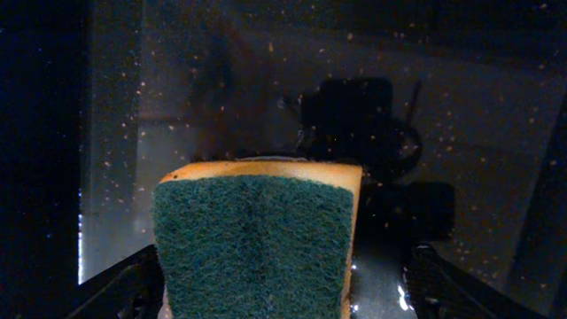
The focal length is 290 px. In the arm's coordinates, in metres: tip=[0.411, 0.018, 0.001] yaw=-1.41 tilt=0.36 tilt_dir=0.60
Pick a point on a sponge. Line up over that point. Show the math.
Sponge: at (252, 244)
Going straight down, the gripper lands at: (282, 261)
Offset right in the image ~ -0.006 m
Offset up in the image ~ 0.012 m
Image right, in the arm's axes = (cos(yaw), sin(yaw)) = (cos(-1.41), sin(-1.41)) = (0.160, -0.987)
Image up, in the arm's axes = (-sin(yaw), cos(yaw)) = (0.987, 0.160)
Move = offset right * image right + offset up * image up = -0.006 * (0.160, -0.987) + 0.012 * (0.987, 0.160) = (0.011, 0.008) m
Target = tip + move = (0.411, 0.018) + (0.011, 0.008) = (0.422, 0.026) m
Length of the move = sqrt(0.011**2 + 0.008**2) = 0.014 m
Lined up before moving (within 0.02 m)? 0.014 < 0.02, so yes
